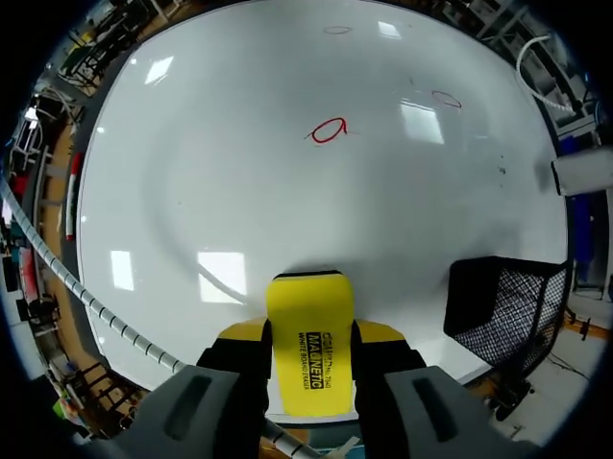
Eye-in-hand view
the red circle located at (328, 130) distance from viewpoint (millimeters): 145
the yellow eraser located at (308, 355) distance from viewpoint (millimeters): 92
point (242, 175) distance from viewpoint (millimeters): 144
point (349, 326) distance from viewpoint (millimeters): 94
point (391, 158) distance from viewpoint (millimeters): 144
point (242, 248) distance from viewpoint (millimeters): 142
